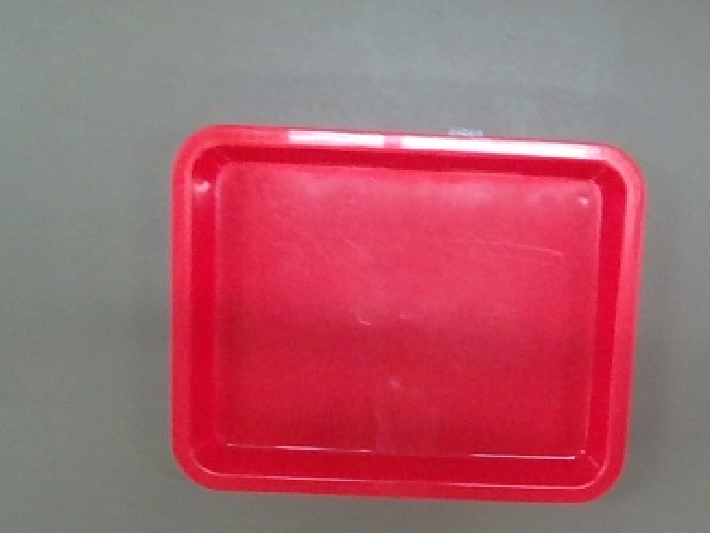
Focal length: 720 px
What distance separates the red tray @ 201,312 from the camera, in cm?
53.7 centimeters.
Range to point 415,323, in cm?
53.7 centimeters.
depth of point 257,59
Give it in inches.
21.0 inches.
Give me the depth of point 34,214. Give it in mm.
560 millimeters.
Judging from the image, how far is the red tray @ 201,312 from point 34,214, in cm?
14.6 centimeters.
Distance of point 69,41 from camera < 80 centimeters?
Yes.
